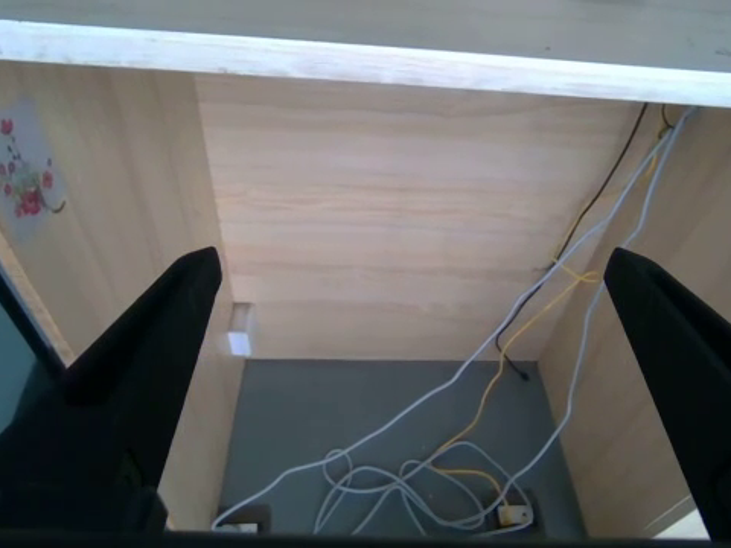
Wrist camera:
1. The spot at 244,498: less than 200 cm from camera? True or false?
true
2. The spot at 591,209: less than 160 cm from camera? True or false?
true
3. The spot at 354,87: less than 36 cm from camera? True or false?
false
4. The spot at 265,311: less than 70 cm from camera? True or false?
false
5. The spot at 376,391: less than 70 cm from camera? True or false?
false
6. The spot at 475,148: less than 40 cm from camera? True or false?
false
